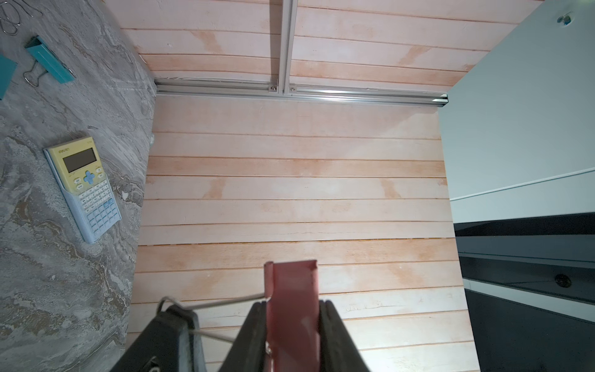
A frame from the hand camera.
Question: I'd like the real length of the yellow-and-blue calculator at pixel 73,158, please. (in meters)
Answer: 0.156 meters

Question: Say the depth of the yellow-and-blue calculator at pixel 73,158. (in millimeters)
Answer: 329 millimeters

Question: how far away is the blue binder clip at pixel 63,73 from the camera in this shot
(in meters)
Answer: 0.308 meters

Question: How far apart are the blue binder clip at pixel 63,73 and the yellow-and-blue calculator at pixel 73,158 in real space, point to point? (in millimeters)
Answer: 117 millimeters

